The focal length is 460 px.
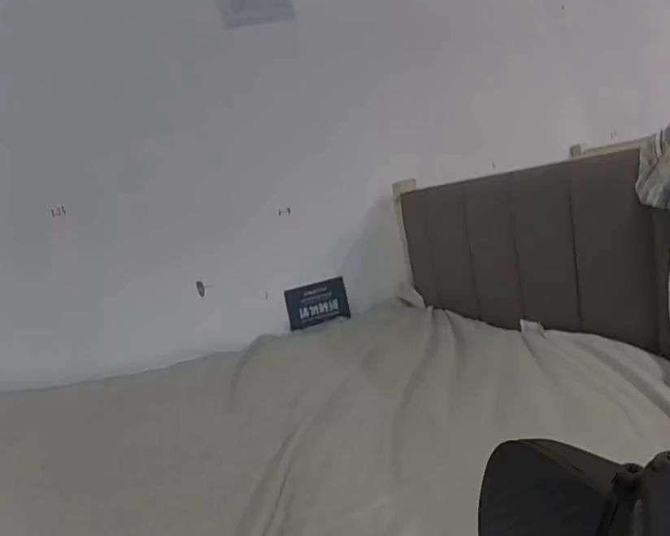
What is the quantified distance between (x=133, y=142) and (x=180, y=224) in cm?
26.1

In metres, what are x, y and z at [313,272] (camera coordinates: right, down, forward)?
(-0.060, 0.014, 1.312)

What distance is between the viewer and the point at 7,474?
560mm

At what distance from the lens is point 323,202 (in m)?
1.308

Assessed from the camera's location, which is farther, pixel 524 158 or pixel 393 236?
pixel 524 158

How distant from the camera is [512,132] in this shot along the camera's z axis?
152.8 cm

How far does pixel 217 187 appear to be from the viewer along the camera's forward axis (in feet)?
3.961

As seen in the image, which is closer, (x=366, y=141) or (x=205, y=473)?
(x=205, y=473)

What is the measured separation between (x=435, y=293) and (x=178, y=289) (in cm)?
67.4

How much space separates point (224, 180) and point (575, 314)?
36.03 inches

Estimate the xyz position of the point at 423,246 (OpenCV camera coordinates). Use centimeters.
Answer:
(23.0, -5.1, 119.8)

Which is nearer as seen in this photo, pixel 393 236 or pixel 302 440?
pixel 302 440

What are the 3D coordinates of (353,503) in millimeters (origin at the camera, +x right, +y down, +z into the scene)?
(31, 259, 475)

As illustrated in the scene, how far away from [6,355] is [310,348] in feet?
2.735

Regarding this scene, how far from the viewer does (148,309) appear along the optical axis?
116.4 centimetres

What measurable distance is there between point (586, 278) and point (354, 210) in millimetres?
771

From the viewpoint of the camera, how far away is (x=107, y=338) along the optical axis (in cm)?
112.9

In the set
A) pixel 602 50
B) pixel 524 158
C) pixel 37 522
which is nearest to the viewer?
pixel 37 522

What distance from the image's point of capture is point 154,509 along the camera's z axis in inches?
19.48

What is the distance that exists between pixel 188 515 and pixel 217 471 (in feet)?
0.320

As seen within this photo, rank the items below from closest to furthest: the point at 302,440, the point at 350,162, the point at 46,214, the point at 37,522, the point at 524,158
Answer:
the point at 37,522
the point at 302,440
the point at 46,214
the point at 350,162
the point at 524,158

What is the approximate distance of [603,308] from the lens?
65.1cm

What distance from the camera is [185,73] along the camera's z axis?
45.38 inches
